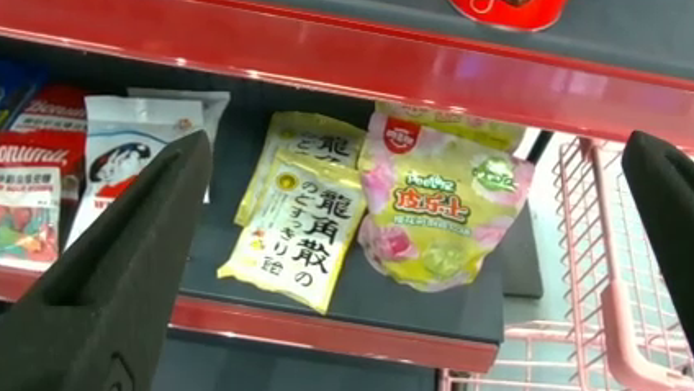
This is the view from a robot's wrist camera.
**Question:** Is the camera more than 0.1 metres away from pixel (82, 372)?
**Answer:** no

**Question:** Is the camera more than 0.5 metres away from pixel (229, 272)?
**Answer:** yes

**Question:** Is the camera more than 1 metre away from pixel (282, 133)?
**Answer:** no

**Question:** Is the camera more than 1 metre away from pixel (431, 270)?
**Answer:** no

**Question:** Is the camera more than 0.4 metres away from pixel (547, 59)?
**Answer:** no

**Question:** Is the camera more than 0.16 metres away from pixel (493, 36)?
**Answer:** yes

